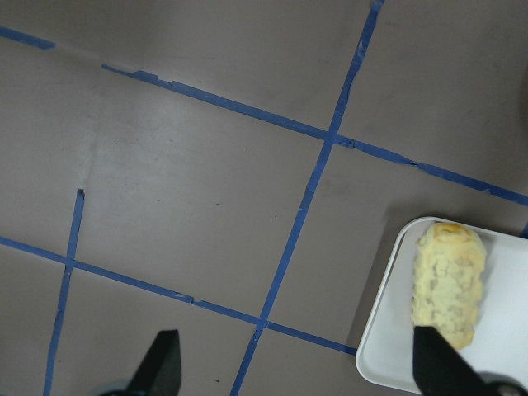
Where, left or right, would the plate at pixel (497, 351) be in a left-right mirrored copy of the picture?
(A) right
(B) left
(B)
Someone sees this photo reflected in a mirror. Which half, right or left, should they look at to find the part of the plate at pixel (497, 351)?
(A) left
(B) right
(A)
